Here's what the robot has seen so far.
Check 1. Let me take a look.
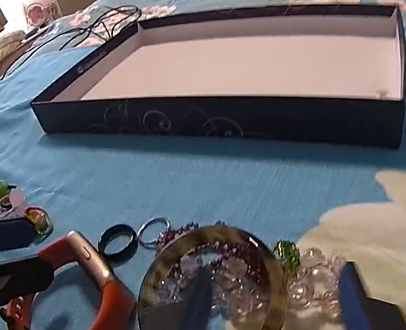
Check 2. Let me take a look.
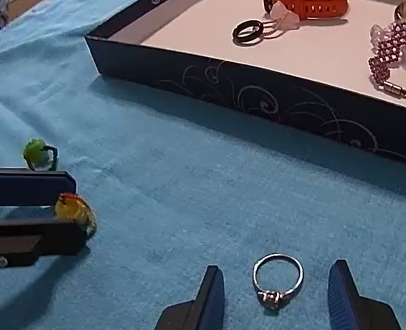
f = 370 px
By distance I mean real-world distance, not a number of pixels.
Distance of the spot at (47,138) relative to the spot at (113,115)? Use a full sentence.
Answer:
In the real scene, the spot at (113,115) and the spot at (47,138) are separated by 4.7 cm, point to point.
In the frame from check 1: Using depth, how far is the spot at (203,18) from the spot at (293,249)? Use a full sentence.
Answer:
distance from the spot at (203,18) to the spot at (293,249) is roughly 31.0 cm
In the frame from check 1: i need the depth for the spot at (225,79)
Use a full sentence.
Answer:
The spot at (225,79) lies at roughly 29.7 cm from the camera.
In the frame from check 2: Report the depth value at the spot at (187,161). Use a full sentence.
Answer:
Along the camera's viewing axis, the spot at (187,161) is 17.7 cm out.
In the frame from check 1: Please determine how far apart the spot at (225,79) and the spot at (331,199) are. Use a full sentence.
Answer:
The actual distance between the spot at (225,79) and the spot at (331,199) is close to 16.0 cm.
